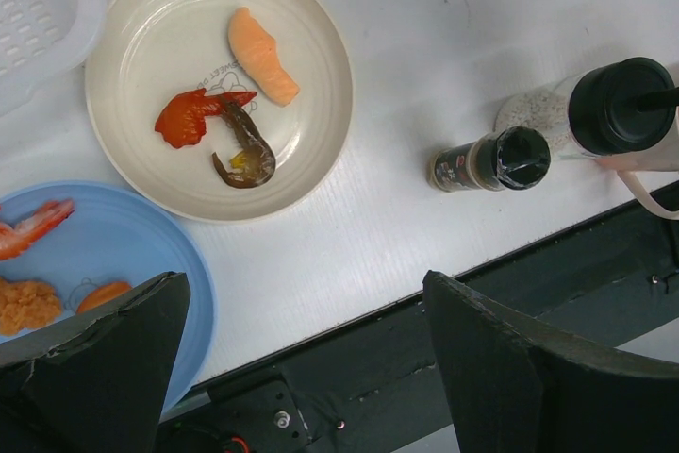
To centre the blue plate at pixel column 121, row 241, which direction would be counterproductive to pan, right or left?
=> right
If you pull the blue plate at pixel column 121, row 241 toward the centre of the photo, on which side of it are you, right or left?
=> right
